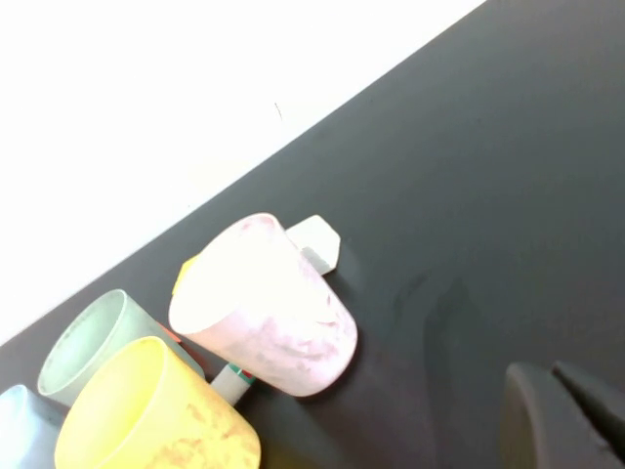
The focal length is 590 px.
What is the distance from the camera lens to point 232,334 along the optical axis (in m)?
0.24

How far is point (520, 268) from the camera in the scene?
25.6 cm

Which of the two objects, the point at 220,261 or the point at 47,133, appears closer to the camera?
the point at 220,261

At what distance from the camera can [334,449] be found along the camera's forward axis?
0.26 m

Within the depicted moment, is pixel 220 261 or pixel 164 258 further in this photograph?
pixel 164 258

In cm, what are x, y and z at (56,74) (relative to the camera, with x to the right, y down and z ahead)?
(-19.3, -13.0, 46.4)

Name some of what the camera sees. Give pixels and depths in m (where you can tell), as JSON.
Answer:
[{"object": "pink cup", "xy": [269, 308], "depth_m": 0.243}, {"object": "yellow cup", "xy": [156, 414], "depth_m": 0.227}, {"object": "green cup", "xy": [93, 347]}, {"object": "blue cup", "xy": [11, 431]}]

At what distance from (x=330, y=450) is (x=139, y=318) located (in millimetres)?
130

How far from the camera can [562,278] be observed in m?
0.24

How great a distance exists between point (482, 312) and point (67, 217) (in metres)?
0.43

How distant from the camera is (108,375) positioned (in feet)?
0.90

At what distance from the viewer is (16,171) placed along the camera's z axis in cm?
52.1

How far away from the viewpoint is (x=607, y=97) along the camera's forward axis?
289 mm

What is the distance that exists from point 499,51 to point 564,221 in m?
0.17

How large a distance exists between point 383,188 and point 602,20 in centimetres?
15.1

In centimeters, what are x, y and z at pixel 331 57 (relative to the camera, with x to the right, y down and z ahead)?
(2.1, -14.5, 46.5)

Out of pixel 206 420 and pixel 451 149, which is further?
pixel 451 149

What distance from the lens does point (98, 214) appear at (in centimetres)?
55.3
